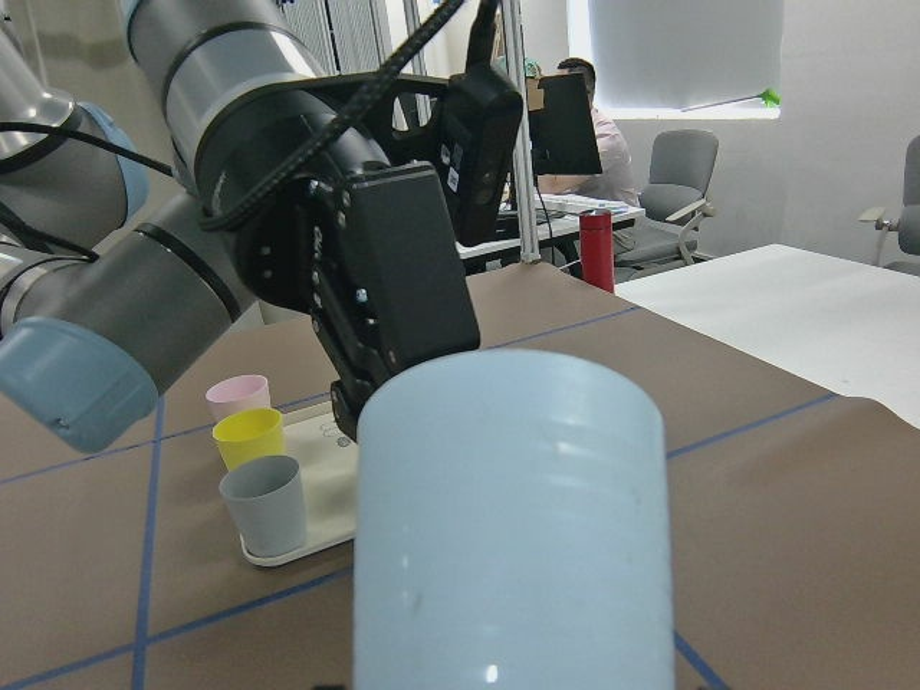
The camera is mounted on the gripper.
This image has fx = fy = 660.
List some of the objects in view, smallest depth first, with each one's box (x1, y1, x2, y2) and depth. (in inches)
gray cup: [218, 456, 306, 558]; 26.3 in
yellow cup: [213, 408, 286, 470]; 30.3 in
cream tray: [240, 402, 358, 566]; 32.5 in
pink cup: [206, 374, 272, 423]; 34.4 in
white desk: [615, 244, 920, 427]; 48.1 in
red bottle: [579, 208, 614, 293]; 52.0 in

